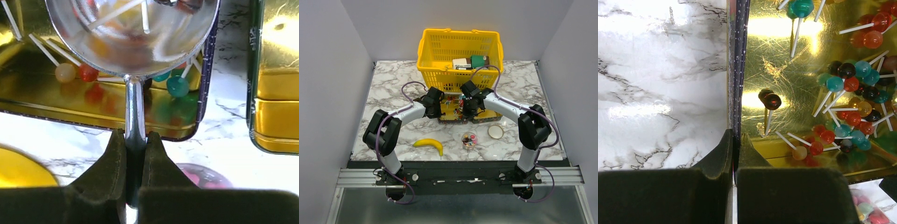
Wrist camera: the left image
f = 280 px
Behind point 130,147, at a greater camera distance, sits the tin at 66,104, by 2.0 inches.
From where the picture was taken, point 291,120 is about 5.7 inches away.
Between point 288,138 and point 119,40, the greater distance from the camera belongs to point 288,138.
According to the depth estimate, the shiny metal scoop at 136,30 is 4.4 inches from the camera.
